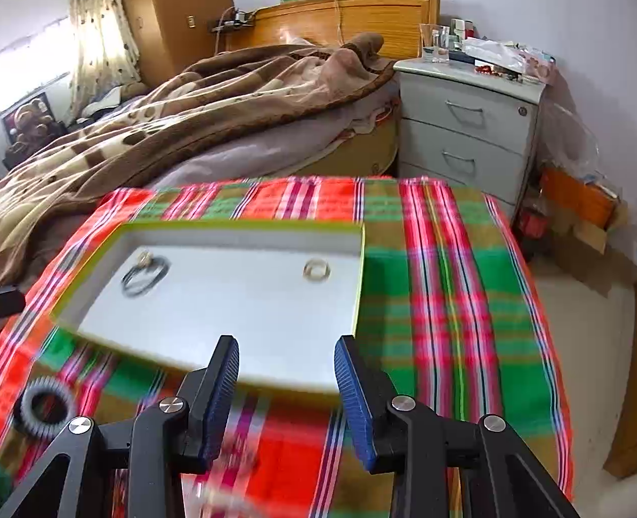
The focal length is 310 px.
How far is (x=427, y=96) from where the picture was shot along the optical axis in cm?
70.9

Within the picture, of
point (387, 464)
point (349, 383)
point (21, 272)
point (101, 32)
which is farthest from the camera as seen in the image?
point (101, 32)

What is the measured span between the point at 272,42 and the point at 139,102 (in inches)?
32.08

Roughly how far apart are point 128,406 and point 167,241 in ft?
0.618

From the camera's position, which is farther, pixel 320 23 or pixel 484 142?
pixel 320 23

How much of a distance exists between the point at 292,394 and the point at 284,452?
3.8 cm

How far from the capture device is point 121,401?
185 millimetres

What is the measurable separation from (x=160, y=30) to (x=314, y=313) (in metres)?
2.056

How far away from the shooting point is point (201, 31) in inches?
59.42

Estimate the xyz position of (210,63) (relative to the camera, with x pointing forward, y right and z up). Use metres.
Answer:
(1.158, -0.466, 0.897)

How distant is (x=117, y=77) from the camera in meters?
1.806

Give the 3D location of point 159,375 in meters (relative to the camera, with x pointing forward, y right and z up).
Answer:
(0.204, -0.119, -0.090)

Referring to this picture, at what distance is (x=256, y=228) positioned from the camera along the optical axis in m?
0.289

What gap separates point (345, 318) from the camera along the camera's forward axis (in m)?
0.234

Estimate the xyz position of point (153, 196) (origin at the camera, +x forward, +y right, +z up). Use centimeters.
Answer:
(40.6, -24.0, 9.4)

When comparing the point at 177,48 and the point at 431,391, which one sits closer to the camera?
the point at 431,391

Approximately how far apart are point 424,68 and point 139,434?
867 millimetres

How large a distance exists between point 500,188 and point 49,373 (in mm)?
940

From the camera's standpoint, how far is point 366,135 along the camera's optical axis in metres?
0.804

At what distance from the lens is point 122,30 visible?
1570 mm

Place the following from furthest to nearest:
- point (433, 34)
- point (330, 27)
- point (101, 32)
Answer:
point (101, 32)
point (330, 27)
point (433, 34)

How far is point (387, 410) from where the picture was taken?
77 mm

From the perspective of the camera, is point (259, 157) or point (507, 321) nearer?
point (507, 321)
